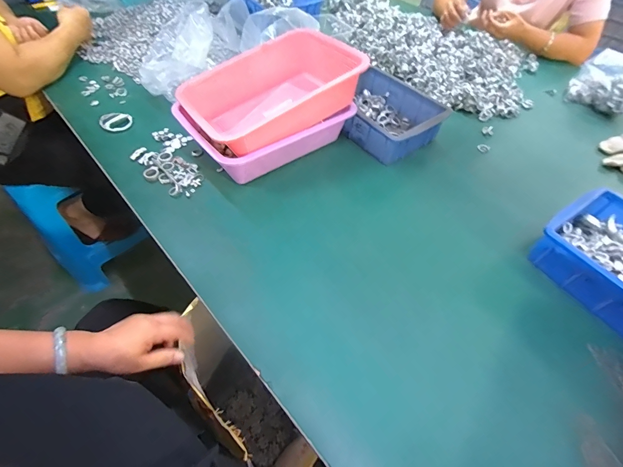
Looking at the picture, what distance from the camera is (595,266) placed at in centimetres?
42.0

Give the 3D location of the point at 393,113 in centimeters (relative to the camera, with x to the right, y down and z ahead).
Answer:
(18.8, -27.4, 71.0)

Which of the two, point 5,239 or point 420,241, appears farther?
point 5,239

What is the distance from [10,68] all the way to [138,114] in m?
0.265

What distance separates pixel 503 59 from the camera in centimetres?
85.7

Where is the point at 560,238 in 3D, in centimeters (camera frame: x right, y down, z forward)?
(35.2, 0.7, 44.1)

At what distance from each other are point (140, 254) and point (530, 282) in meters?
1.211

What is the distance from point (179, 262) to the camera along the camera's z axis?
467mm

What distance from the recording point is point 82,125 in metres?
0.644

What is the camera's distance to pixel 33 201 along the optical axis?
93.7 cm

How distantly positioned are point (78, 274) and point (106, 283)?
0.315ft

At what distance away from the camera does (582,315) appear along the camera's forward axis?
0.439 meters

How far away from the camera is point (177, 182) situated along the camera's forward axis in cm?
55.7

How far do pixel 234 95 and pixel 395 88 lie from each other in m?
0.366

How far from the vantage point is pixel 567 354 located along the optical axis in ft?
1.313

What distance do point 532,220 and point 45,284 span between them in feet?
5.167

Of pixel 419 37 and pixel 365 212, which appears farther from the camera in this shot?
pixel 419 37

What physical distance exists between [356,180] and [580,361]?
1.329 feet

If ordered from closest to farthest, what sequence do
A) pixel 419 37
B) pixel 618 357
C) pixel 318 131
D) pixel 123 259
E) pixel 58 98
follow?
pixel 618 357 < pixel 318 131 < pixel 58 98 < pixel 419 37 < pixel 123 259

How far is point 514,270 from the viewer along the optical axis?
47.3 cm

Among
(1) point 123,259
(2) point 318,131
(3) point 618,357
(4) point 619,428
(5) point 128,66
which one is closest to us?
(4) point 619,428

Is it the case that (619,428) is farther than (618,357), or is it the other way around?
(618,357)

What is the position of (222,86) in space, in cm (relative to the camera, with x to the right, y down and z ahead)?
(-17.5, -28.9, 61.2)
